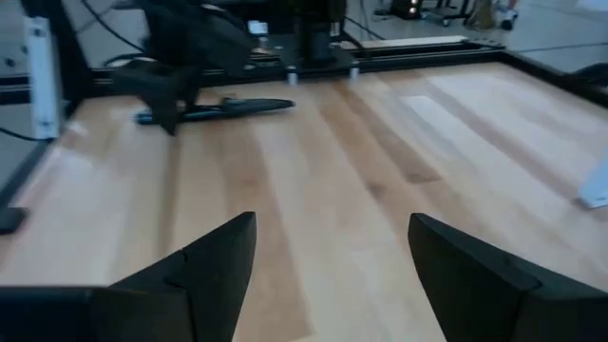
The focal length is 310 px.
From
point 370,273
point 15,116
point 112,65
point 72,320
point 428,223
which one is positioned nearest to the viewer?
point 72,320

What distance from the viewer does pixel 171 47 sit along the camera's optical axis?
0.306m

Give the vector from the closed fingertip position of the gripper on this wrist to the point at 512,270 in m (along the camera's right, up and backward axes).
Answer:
(0.034, -0.002, 0.044)

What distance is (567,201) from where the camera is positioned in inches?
11.21

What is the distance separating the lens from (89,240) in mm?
244

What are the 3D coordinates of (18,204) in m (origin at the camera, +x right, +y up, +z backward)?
(-0.257, -0.028, -0.275)

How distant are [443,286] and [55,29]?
0.515 m

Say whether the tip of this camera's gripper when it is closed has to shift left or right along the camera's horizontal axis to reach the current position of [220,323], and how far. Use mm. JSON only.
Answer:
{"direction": "left", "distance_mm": 31}

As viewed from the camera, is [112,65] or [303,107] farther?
[112,65]

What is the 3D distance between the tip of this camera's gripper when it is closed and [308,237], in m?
0.144

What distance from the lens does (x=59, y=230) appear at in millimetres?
252

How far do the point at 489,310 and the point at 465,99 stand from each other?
0.457 metres

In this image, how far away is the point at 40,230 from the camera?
252mm

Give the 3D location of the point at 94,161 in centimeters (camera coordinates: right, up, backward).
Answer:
(-22.4, 1.2, -32.6)

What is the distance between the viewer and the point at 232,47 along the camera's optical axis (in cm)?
31.2

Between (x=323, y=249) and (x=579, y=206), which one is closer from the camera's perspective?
(x=323, y=249)

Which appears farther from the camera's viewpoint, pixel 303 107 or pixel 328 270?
pixel 303 107

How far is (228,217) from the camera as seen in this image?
266mm

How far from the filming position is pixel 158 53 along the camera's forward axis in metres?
0.308

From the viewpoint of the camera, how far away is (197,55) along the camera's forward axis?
0.317 metres

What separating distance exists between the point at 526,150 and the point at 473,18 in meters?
4.423

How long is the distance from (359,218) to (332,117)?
0.183 meters

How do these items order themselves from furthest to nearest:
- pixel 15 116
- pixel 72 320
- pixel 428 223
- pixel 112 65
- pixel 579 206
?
pixel 112 65 → pixel 15 116 → pixel 579 206 → pixel 428 223 → pixel 72 320

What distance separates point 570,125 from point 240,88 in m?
0.456

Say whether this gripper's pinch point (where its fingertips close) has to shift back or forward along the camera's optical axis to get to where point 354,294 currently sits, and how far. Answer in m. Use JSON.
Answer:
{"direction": "forward", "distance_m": 0.101}

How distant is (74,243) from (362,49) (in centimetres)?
49.4

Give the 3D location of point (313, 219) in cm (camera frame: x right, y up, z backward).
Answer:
(0.7, -4.0, -26.5)
